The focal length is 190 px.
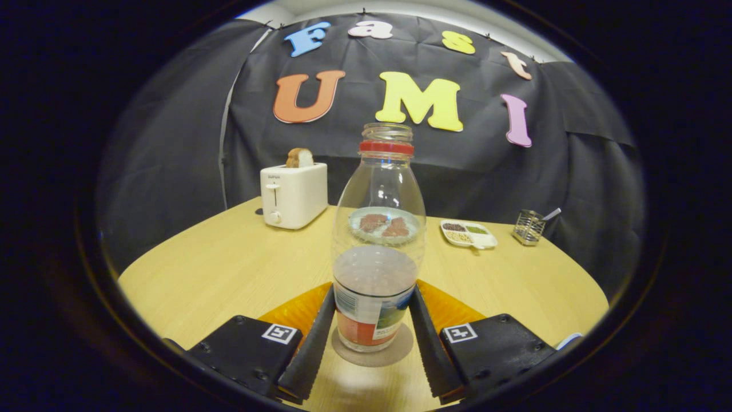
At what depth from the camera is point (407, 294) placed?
108 mm

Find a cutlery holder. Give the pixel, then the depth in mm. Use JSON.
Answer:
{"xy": [527, 227], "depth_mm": 428}

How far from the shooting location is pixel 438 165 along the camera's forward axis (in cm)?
65.6

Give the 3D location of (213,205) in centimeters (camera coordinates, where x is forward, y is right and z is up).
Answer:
(64.8, -74.4, 4.1)

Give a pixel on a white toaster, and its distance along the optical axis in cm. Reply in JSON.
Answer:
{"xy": [293, 194], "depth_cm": 38.0}

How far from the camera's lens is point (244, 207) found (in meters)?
0.538

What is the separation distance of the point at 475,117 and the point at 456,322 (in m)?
0.845

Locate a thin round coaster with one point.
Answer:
[375, 359]

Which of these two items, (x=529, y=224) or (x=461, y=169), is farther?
(x=461, y=169)

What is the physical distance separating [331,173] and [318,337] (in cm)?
64.5

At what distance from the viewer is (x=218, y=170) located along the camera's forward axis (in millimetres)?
636

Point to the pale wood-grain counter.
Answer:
(217,275)

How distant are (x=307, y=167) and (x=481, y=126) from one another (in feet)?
2.327

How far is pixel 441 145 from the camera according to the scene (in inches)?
25.11

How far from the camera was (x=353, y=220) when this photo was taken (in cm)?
9.5

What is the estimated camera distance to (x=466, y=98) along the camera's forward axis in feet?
1.915

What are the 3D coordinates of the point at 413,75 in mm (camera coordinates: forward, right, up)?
(570, 180, 676)

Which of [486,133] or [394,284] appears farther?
[486,133]

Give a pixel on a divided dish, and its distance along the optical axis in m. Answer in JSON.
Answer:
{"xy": [469, 233], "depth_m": 0.453}

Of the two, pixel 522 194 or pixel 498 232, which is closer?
pixel 498 232

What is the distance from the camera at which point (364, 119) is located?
617mm

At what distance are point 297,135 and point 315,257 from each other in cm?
56.3

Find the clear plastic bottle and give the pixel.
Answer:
[377, 240]
